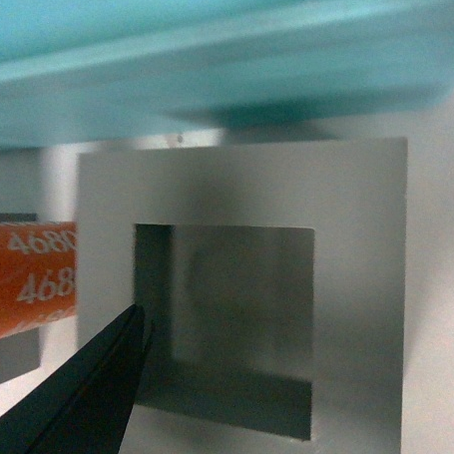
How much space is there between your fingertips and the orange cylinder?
10.5cm
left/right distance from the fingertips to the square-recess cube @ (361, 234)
1.7cm right
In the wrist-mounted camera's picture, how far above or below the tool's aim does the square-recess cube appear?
1.9cm up
